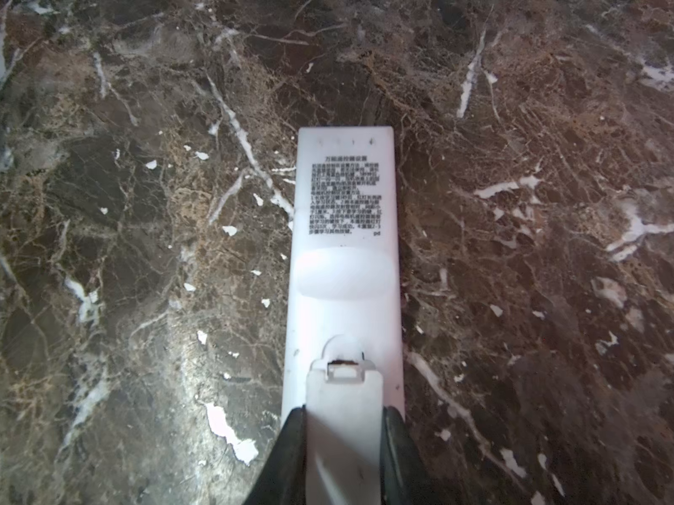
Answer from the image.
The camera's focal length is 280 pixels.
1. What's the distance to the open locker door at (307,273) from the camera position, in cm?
not in frame
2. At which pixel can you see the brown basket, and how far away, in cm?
no brown basket visible
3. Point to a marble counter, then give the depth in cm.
(114,219), 16.5 cm
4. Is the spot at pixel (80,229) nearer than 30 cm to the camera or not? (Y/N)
Y
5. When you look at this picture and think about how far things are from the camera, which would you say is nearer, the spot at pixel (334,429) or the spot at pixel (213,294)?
the spot at pixel (334,429)
